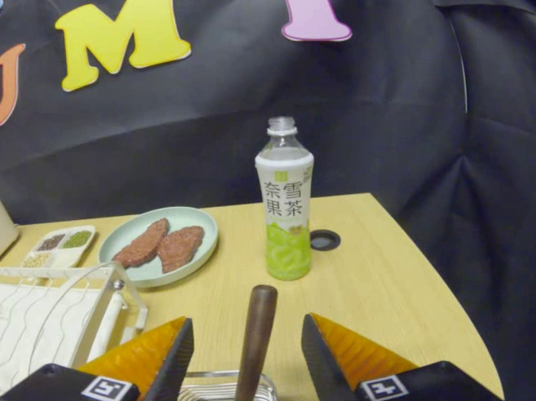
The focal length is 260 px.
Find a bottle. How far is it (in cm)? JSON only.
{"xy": [283, 159], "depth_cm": 23.4}
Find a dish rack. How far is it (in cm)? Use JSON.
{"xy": [50, 318], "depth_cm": 24.8}
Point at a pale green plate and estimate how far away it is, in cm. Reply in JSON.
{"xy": [185, 216], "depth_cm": 47.3}
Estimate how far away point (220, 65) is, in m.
0.470
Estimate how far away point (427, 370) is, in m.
0.064
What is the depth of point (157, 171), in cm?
59.0
